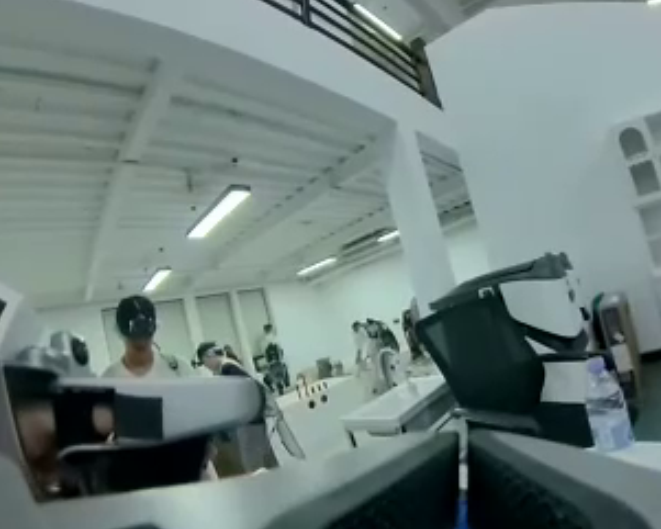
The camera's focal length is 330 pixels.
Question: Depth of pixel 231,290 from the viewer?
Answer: 6.53 metres

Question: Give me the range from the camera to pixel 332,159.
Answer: 3.31 metres

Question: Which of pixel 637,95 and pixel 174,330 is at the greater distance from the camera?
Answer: pixel 174,330

